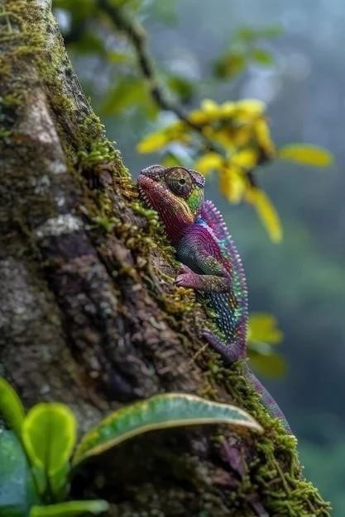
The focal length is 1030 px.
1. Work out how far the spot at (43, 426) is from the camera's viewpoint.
approximately 42.7 centimeters
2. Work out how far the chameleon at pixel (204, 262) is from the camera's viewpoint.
approximately 61.8 centimeters
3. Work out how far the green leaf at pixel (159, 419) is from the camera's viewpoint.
approximately 44.4 centimeters
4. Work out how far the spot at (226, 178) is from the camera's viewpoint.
approximately 87.6 centimeters
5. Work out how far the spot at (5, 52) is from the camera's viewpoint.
approximately 50.6 centimeters
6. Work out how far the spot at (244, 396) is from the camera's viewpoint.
approximately 51.8 centimeters
